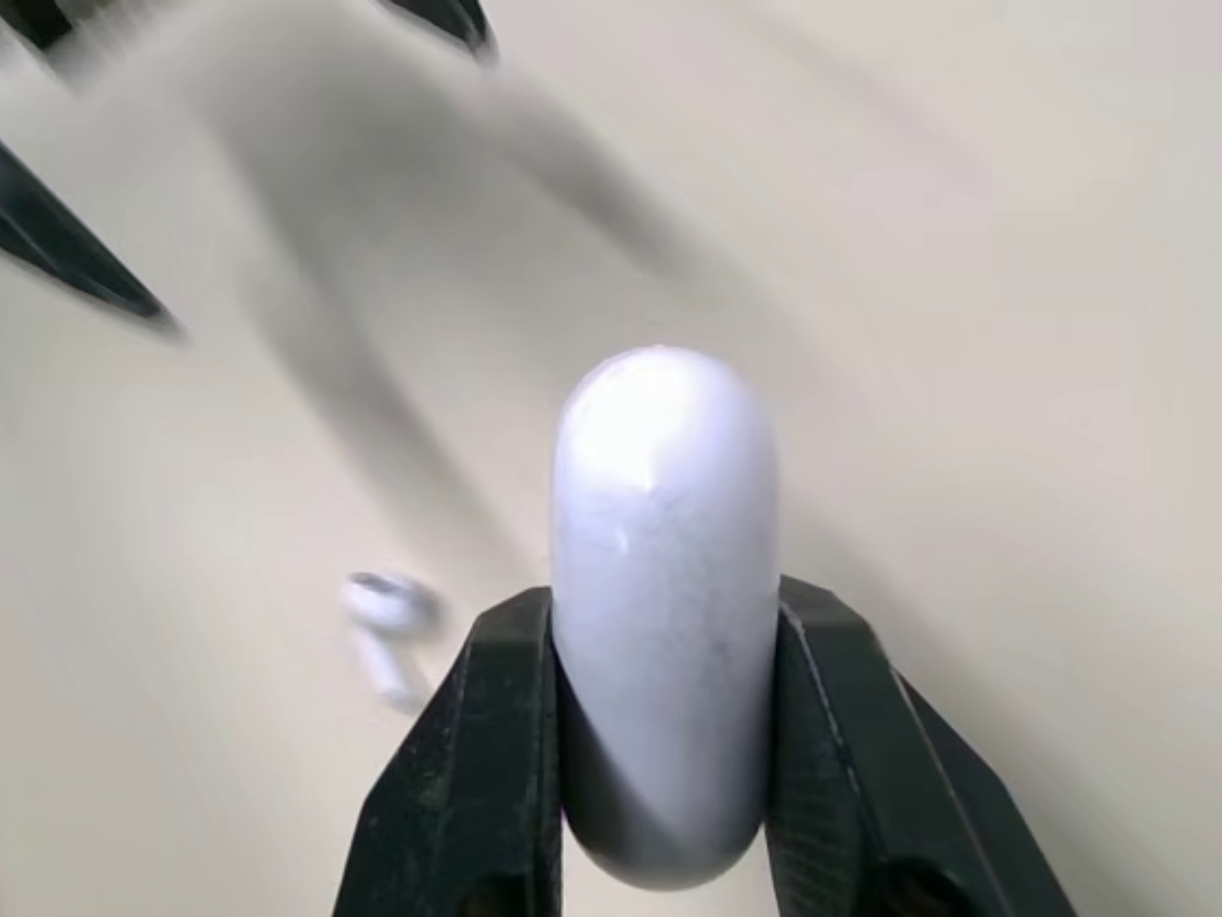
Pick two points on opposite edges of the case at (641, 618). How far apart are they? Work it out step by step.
Real size ≈ 2.0 cm
Edges: (551, 618), (776, 618)
Apparent size = 776 - 551 = 225 px
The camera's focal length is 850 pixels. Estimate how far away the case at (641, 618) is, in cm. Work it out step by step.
Depth = focal length * real size / apparent size = 850 * 2.0 / 225 = 7.6 cm
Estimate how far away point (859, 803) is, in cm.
6.0
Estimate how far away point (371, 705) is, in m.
0.19
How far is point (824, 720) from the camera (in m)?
0.07
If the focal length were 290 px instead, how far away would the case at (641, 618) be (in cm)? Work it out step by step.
Depth = focal length * real size / apparent size = 290 * 2.0 / 225 = 2.6 cm
